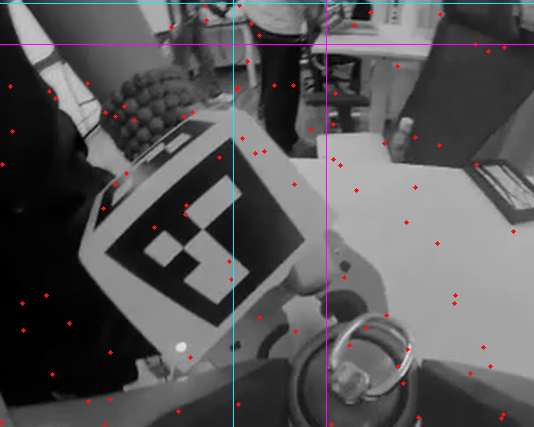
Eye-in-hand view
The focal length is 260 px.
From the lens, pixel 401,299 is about 23.8 centimeters away.
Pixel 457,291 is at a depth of 22.5 centimeters.
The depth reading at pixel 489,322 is 19.0 centimeters.
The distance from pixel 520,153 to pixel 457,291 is 57.8 centimeters.
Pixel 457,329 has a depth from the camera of 19.7 centimeters.
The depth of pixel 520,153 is 48.0 centimeters.
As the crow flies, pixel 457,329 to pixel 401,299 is 6.6 centimeters.
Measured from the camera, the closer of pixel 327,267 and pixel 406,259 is pixel 327,267.
